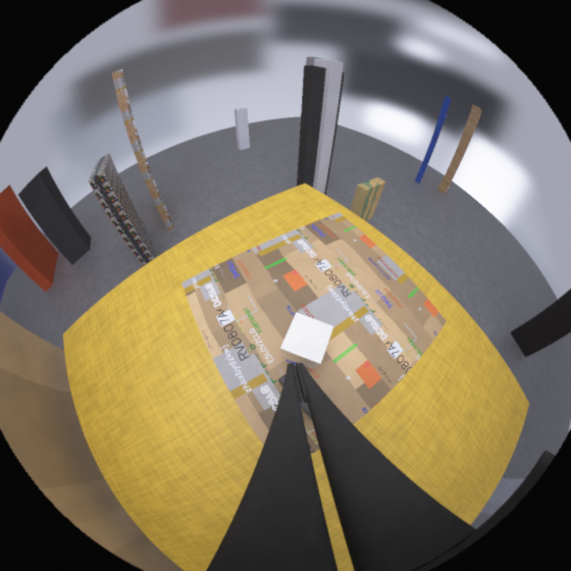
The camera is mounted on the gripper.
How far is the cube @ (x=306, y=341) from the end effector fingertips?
109 mm away.
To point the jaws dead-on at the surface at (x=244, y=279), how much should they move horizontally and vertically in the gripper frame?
Correction is 67 mm to the left and 64 mm up.
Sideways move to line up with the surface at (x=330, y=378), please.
Just about 60 mm to the right.
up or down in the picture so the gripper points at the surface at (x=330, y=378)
Move down in the image.
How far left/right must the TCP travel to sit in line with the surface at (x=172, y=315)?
Just about 184 mm to the left.
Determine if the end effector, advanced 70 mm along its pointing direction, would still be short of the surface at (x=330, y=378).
Yes.
